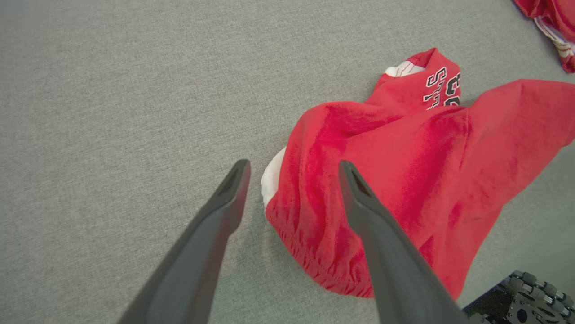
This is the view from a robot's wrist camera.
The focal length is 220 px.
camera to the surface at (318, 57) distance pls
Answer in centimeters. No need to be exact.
23 cm

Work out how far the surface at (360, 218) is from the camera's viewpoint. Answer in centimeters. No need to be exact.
8 cm

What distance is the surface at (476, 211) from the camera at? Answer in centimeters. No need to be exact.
19 cm

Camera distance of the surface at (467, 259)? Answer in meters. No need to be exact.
0.20 m

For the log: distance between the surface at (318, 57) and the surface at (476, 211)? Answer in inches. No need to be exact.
8 in

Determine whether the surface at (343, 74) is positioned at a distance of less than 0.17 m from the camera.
no

